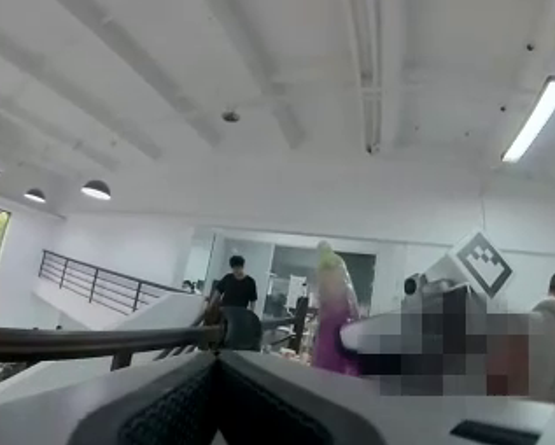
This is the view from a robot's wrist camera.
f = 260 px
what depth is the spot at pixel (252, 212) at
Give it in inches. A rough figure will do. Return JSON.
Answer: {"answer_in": 170}
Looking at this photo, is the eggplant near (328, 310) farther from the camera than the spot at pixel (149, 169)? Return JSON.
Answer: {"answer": false}
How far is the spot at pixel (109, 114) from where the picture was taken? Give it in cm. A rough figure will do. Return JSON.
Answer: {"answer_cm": 388}
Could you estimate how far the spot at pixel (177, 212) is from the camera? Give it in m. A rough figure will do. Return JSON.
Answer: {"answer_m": 4.74}
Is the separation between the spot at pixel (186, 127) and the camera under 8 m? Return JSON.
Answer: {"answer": true}
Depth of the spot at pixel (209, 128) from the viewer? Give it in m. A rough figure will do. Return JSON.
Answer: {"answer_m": 4.32}
